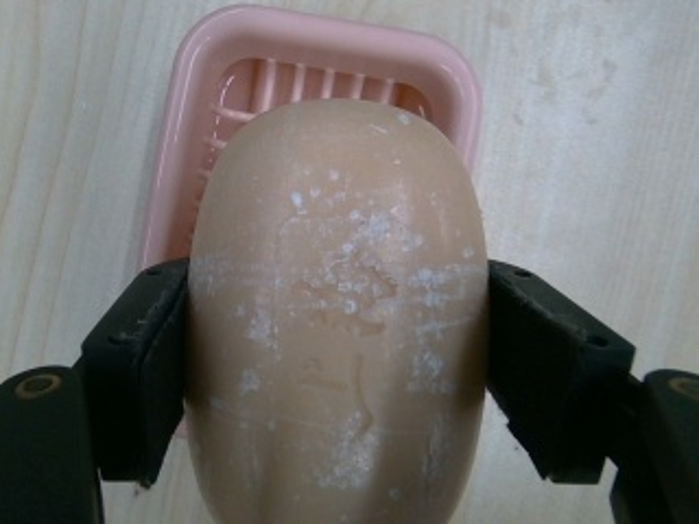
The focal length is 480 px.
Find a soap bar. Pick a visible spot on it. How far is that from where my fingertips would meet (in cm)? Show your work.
Where the fingertips would meet: at (331, 293), depth ≈ 11.4 cm
Soap bar: at (337, 280), depth ≈ 7.4 cm
Forward = object depth − fingertip depth = 7.4 − 11.4 = -4.0 cm
Right of the fingertips ≈ -0.2 cm
Down from the fingertips ≈ -0.5 cm
Distance = √(forward² + right² + down²) = √((-4.0)² + (-0.2)² + (-0.5)²) = 4.0 cm
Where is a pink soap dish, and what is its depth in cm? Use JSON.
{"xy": [265, 57], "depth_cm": 13.9}
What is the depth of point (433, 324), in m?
0.08
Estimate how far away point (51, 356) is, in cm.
16.9
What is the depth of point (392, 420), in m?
0.07
